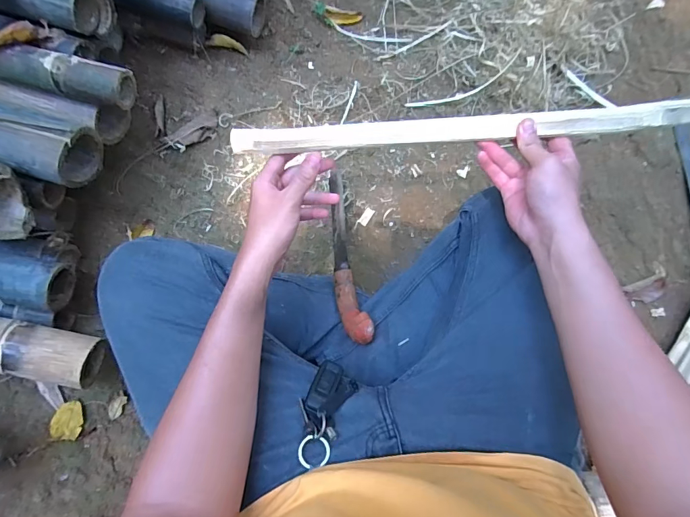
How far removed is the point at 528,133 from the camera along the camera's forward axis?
43.6 centimetres

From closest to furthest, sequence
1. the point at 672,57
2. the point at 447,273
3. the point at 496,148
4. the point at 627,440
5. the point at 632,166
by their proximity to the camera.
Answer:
the point at 627,440 → the point at 496,148 → the point at 447,273 → the point at 632,166 → the point at 672,57

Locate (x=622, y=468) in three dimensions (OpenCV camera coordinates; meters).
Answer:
(0.213, 0.161, 0.315)

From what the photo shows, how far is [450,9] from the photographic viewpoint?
2.928ft

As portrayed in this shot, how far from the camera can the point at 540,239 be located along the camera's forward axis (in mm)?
416

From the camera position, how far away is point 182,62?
2.607ft

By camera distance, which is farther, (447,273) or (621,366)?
(447,273)

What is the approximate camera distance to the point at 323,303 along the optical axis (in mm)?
610

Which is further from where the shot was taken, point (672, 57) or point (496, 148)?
point (672, 57)

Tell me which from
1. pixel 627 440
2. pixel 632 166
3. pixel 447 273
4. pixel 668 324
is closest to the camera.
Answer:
pixel 627 440

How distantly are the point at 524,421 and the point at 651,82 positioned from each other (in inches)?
34.50

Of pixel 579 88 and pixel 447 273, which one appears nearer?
pixel 447 273

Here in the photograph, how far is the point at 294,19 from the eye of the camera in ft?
2.818

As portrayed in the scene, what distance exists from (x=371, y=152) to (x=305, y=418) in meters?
0.525

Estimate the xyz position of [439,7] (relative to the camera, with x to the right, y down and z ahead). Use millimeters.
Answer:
(206, -551, 898)

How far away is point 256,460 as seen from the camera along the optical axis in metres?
0.422

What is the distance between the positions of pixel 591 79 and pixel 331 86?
0.561m

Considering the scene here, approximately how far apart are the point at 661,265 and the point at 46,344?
104.5 cm

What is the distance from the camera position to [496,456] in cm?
42.6

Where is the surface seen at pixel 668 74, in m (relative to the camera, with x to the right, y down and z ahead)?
(0.717, -0.407, 0.908)

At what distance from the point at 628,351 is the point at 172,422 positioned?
0.394m

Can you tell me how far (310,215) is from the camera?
0.508 metres

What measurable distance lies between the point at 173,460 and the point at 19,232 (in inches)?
16.20
